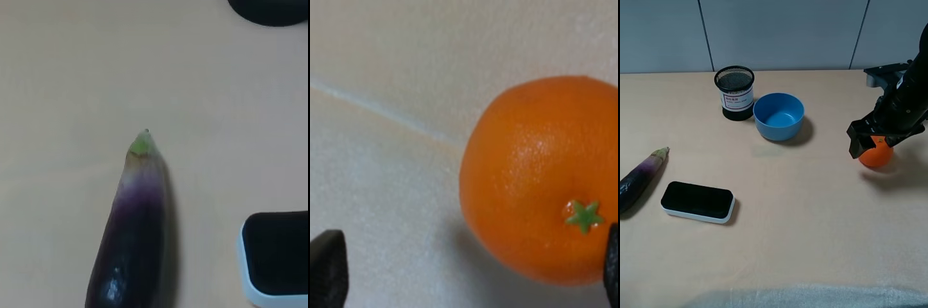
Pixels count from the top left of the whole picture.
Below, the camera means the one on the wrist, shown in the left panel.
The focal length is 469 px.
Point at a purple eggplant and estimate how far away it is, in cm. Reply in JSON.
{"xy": [133, 257], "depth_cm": 30.5}
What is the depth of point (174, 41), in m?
0.464
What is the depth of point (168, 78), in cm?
44.0
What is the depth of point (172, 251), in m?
0.351
